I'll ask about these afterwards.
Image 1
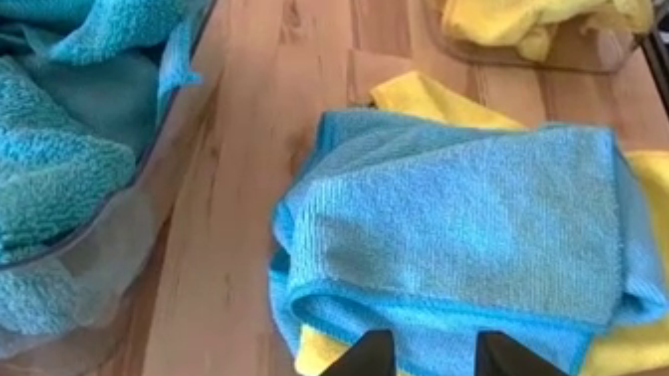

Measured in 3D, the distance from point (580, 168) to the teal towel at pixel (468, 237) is 68mm.
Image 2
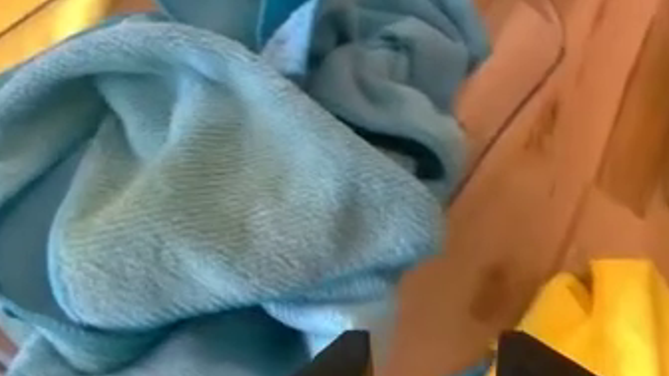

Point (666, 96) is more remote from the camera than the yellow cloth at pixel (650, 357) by 134mm.
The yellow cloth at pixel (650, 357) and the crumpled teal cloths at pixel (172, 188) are 239mm apart.
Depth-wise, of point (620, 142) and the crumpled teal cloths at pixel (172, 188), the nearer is the crumpled teal cloths at pixel (172, 188).
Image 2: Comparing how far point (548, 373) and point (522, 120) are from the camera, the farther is point (522, 120).
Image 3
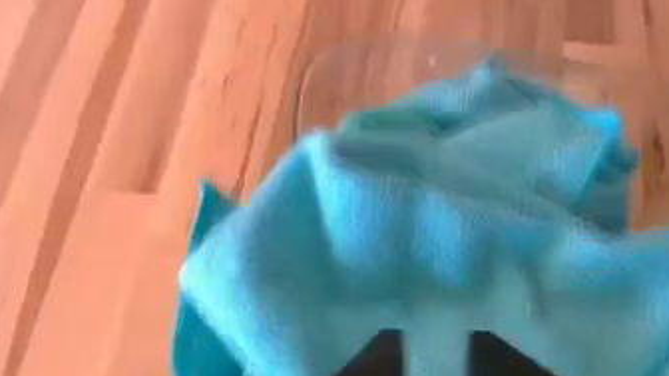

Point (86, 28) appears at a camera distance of 437mm.
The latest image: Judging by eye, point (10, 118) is 406mm from the camera.
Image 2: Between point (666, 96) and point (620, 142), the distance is 60mm.
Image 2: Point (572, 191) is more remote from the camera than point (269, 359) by 178mm.
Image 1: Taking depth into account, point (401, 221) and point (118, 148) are 117mm apart.
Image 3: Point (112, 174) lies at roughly 379mm from the camera.
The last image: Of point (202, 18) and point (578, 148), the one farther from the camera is point (202, 18).
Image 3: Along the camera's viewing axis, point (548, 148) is 219mm out.
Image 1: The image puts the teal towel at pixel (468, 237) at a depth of 279mm.
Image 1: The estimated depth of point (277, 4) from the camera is 456mm.
